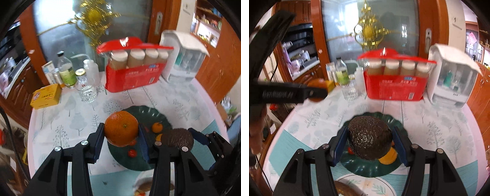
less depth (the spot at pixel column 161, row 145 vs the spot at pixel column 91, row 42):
The spot at pixel column 161, row 145.
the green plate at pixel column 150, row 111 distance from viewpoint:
35.0 centimetres.
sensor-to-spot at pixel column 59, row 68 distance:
34.2 centimetres.
